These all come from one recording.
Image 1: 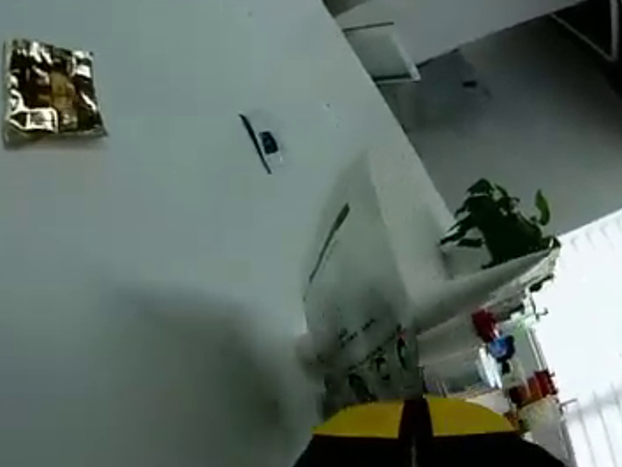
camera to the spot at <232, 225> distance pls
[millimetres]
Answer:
Looks like 263 mm.
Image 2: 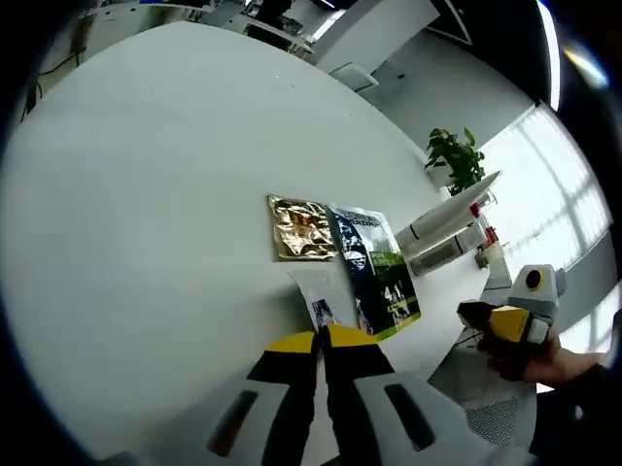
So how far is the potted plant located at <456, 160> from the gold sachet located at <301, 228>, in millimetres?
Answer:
Close to 919 mm.
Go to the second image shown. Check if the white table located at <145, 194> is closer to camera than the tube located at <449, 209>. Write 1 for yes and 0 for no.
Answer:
1
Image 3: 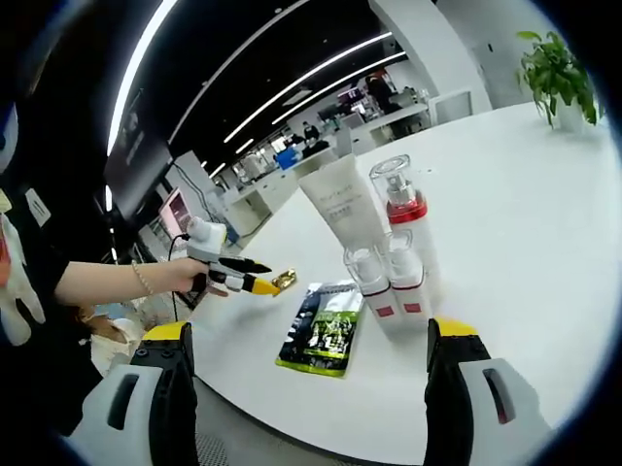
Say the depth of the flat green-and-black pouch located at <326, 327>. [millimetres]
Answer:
Roughly 264 mm from the viewpoint.
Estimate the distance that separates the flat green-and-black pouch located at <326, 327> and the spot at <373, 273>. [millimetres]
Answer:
Roughly 143 mm.
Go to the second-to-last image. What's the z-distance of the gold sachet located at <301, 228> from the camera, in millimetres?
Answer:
Roughly 188 mm from the viewpoint.
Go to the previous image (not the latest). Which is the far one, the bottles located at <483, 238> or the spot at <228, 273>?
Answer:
The bottles located at <483, 238> is farther.
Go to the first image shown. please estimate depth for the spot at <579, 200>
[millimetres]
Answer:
The depth is 2166 mm.
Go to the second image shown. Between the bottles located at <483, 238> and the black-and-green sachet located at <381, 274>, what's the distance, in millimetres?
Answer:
approx 156 mm
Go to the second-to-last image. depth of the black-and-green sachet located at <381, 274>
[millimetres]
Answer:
The camera is 221 mm from the black-and-green sachet located at <381, 274>.
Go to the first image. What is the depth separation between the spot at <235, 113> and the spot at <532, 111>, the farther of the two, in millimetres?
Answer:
About 2327 mm further away.
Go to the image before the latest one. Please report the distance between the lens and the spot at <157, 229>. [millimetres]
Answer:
108 mm, roughly.
